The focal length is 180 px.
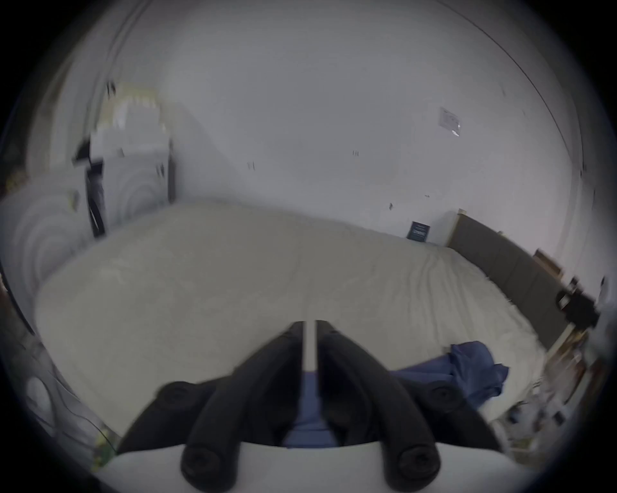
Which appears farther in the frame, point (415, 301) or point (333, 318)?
point (415, 301)

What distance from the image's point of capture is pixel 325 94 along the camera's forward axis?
875 mm

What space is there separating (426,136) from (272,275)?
1327 millimetres

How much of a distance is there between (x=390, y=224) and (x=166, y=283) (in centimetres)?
131.6

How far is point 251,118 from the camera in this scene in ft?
3.095

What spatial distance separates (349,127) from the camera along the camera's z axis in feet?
3.179

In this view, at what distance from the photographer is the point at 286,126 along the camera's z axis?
3.197 ft

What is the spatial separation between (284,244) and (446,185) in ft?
4.230

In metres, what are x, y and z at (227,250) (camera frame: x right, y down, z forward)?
(-0.276, 0.011, 0.580)

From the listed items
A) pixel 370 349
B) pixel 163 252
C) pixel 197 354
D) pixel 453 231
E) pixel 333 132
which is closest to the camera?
pixel 197 354

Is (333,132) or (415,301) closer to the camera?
(415,301)

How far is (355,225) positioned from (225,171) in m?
0.972

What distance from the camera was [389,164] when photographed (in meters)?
1.059

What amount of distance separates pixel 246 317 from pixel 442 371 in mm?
482

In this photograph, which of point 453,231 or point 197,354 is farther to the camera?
point 453,231

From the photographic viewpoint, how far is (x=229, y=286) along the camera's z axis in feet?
1.430

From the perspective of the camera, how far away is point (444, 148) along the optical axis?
0.967 m

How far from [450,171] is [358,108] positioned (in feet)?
2.721

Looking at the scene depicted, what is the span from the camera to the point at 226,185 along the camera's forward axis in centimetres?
112.8

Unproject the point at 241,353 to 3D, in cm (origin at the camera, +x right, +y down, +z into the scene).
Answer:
(-12.5, 19.8, 28.7)

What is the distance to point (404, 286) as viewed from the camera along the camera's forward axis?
0.592 metres

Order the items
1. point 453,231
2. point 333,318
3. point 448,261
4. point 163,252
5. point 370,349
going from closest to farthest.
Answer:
point 370,349, point 333,318, point 163,252, point 448,261, point 453,231

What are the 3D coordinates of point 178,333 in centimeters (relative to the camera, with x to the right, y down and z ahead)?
(-25.8, 17.2, 27.7)
